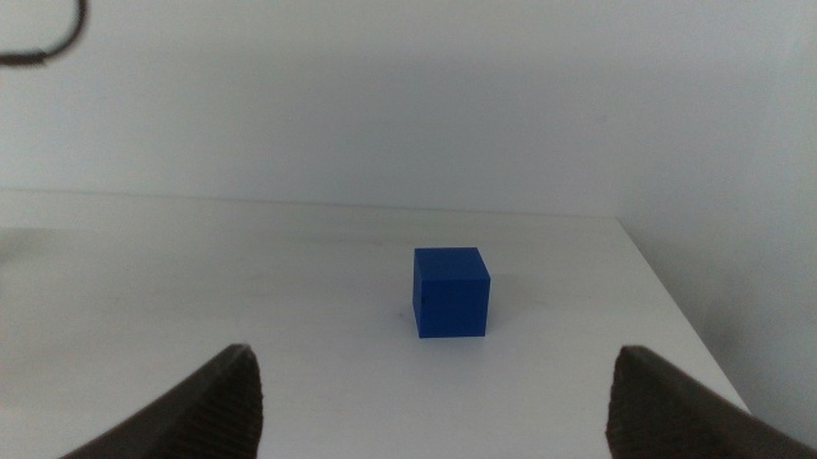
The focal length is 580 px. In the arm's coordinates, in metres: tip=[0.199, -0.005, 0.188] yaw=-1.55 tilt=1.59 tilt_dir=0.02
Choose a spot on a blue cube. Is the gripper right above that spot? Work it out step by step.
Blue cube: pixel (452, 279)
Going straight down, the gripper lands: below the image
Offset right in the image ≈ 0.027 m
Offset up in the image ≈ 0.274 m
Image right, in the arm's axes = (cos(yaw), sin(yaw)) = (cos(-1.55), sin(-1.55)) = (0.021, -1.000)
Image up, in the arm's axes = (-sin(yaw), cos(yaw)) = (1.000, 0.021)
Move = offset right × image right + offset up × image up = 0.027 × (0.021, -1.000) + 0.274 × (1.000, 0.021) = (0.275, -0.021) m
Goal = tip + move = (0.199, -0.005) + (0.275, -0.021) = (0.474, -0.026) m
Distance to move = √(0.275² + (-0.021)²) = 0.276 m
Lined up (within 0.02 m)? 0.276 ≥ 0.02, so no
